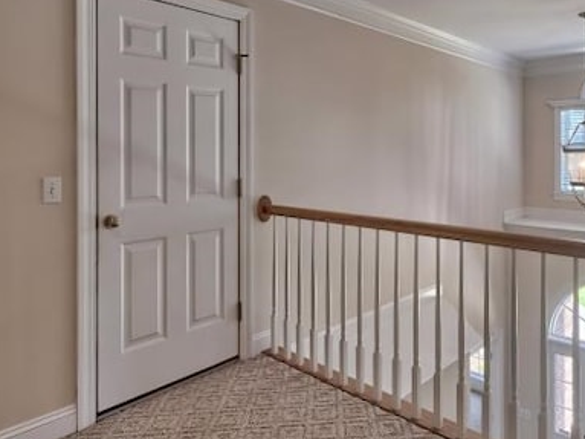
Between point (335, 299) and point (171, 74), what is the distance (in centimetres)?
192

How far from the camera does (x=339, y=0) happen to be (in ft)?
10.8

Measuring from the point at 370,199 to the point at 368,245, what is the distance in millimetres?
361

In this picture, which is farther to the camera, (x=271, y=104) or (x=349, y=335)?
(x=349, y=335)

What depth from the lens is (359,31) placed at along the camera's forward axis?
11.7ft

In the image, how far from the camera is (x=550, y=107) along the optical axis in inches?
218

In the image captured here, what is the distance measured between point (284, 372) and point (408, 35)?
9.47 ft

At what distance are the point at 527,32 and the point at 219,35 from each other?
3126 mm

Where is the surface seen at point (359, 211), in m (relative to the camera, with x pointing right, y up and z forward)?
(0.52, 0.06, 3.69)

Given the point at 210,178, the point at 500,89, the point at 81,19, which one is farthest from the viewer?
the point at 500,89

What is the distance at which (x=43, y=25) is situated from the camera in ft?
6.96

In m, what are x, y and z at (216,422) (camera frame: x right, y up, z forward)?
(-0.35, -0.95, 2.41)

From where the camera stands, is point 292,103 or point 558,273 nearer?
point 292,103

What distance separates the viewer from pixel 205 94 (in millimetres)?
2705

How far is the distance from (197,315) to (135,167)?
91cm

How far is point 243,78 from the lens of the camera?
2.85m

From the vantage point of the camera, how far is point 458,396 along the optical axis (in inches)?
84.5

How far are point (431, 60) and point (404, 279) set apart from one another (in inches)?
79.3

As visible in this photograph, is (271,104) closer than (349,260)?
Yes

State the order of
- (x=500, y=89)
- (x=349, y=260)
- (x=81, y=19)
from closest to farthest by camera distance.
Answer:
(x=81, y=19) → (x=349, y=260) → (x=500, y=89)

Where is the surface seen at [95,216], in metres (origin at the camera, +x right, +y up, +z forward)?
(-0.91, 0.02, 2.35)

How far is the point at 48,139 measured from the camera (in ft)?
7.17

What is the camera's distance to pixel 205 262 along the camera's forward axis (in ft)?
9.26
